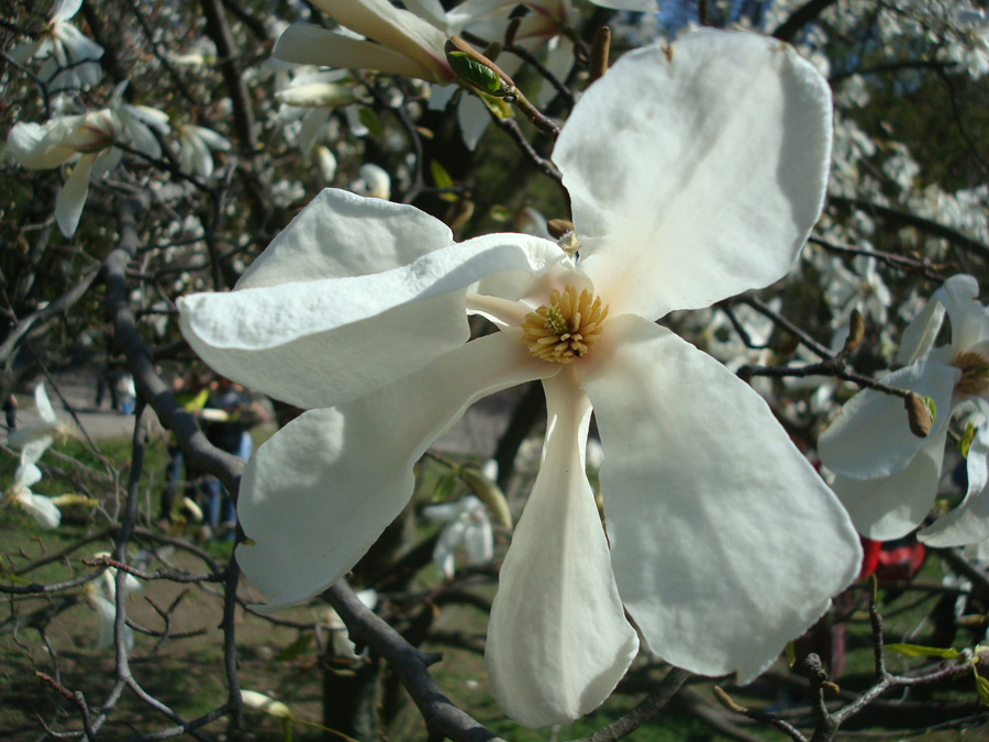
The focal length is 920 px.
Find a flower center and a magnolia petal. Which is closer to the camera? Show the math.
Flower center: pixel (565, 325), depth ≈ 18.1 cm
Magnolia petal: pixel (349, 323), depth ≈ 14.6 cm
Compare the depths: 14.6 < 18.1
Answer: magnolia petal
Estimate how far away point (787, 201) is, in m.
0.153
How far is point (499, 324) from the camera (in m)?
0.188
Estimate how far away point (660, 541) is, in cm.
15.9
